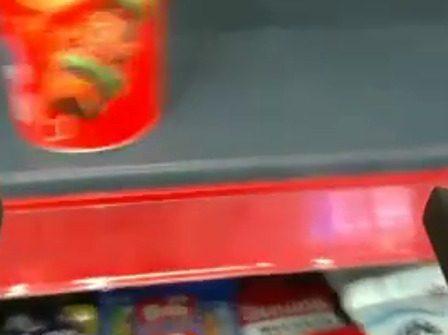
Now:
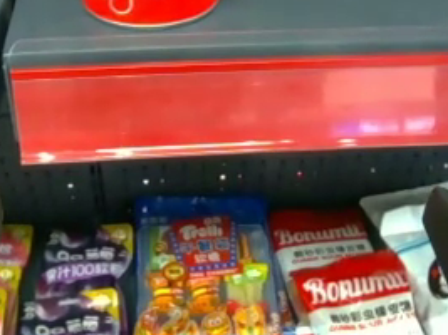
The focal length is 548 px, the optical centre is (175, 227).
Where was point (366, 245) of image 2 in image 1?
[332, 318]
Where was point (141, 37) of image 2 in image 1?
[76, 166]
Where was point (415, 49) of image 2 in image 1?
[363, 170]
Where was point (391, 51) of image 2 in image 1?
[339, 172]
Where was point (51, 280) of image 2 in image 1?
out of view
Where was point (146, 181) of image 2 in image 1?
hidden
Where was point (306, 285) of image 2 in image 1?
out of view
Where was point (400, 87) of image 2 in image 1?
[350, 207]
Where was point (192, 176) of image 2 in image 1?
hidden
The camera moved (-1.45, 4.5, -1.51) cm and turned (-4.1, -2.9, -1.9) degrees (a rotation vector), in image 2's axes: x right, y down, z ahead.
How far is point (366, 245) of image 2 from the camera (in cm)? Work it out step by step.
Match in image 1: (332, 318)
Lens distortion: small
With the camera's turn undone = (332, 318) rotated by (4.1, 2.9, 1.9) degrees = (358, 285)
Parallax in y = 285 − 245 = 40 px
Pixels from centre = 285 − 227 = 58 px
Depth = (focal length × move down − pixels from centre × move ahead) ÷ parallax = (548 × 4.5 − 58 × (-1.51)) ÷ 40 = (2466 − (-87.58)) ÷ 40 = 2553.58 ÷ 40 = 63.8 cm
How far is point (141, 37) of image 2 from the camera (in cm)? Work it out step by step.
Match in image 1: (76, 166)
Lens distortion: small
With the camera's turn undone = (76, 166) rotated by (4.1, 2.9, 1.9) degrees = (106, 124)
Parallax in y = 124 − 37 = 87 px
Pixels from centre = 124 − 227 = -103 px
Depth = (focal length × move down − pixels from centre × move ahead) ÷ parallax = (548 × 4.5 − (-103) × (-1.51)) ÷ 87 = (2466 − 155.53) ÷ 87 = 2310.47 ÷ 87 = 26.6 cm
